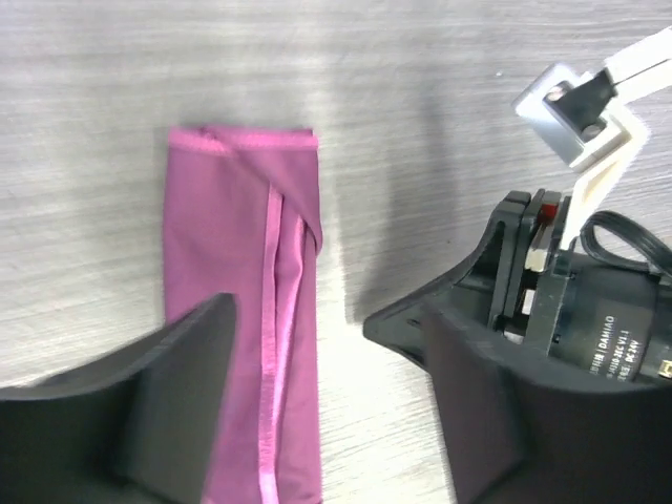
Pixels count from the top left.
Which is nearer in depth, pixel 159,424 or pixel 77,250?
pixel 159,424

Work out how far pixel 89,117 is from pixel 159,424. Use m. A rough figure will do. Just the number.
0.19

Tell me the distance from the viewpoint to pixel 465,140. Use m. A rough figure will do. Just the number.
0.28

How far is pixel 89,117 from where the picture was taken, in m? A rough figure will do. Just the number.
0.21

Tell me whether pixel 410,141 is closer to the camera than pixel 255,21.
nope

how far away is pixel 117,53 from the camera in this shot
Use m. A rough figure will do. Just the number.
0.21

Give an estimate of the distance between pixel 465,140 and pixel 255,21. Use m. A rough figure will do. Just the number.
0.15

